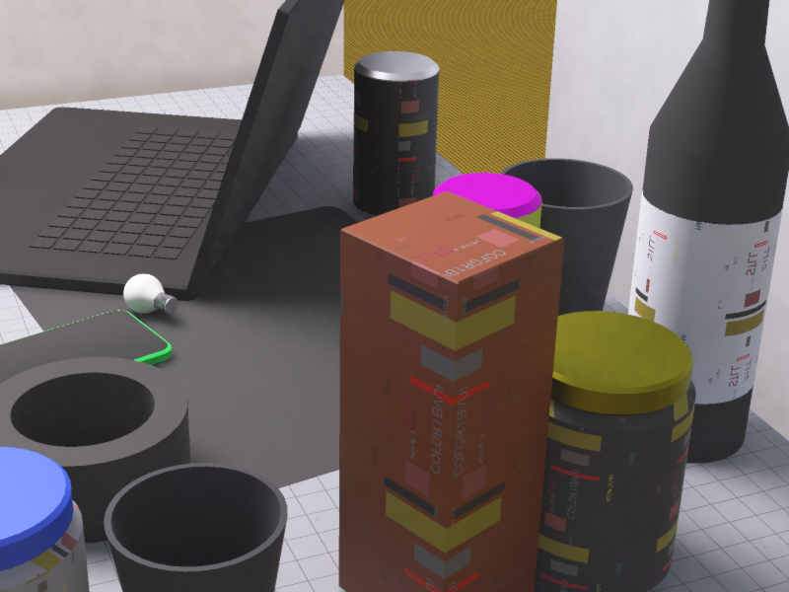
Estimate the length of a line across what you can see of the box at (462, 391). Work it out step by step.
Actual span ≈ 9.6 cm
Edge pixels: (339, 391), (550, 392)
Span in pixels = √((550 - 339)² + (392 - 391)²) = 211 px
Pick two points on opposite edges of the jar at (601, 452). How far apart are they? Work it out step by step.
Actual span ≈ 6.9 cm
Edge pixels: (546, 448), (685, 460)
Span in pixels = √((685 - 546)² + (460 - 448)²) = 140 px
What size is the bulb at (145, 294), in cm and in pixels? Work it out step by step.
Actual span ≈ 2.9 cm
Edge pixels: (123, 294), (166, 294)
Span in pixels = 166 - 123 = 43 px
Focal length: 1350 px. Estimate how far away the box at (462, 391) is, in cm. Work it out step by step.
Distance from the camera = focal length · actual span / span in pixels = 1350 · 9.6 / 211 = 61.4 cm
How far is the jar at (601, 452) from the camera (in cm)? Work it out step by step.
Distance from the camera = focal length · actual span / span in pixels = 1350 · 6.9 / 140 = 66.5 cm
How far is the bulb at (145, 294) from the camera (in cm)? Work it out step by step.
Distance from the camera = focal length · actual span / span in pixels = 1350 · 2.9 / 43 = 91.0 cm
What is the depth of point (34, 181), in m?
1.104
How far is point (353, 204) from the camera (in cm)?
110.7
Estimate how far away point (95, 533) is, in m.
0.698
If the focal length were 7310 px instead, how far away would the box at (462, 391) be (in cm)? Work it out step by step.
Distance from the camera = focal length · actual span / span in pixels = 7310 · 9.6 / 211 = 332.6 cm
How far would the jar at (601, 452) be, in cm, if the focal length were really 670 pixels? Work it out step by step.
Distance from the camera = focal length · actual span / span in pixels = 670 · 6.9 / 140 = 33.0 cm
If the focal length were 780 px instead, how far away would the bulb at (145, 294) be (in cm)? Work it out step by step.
Distance from the camera = focal length · actual span / span in pixels = 780 · 2.9 / 43 = 52.6 cm
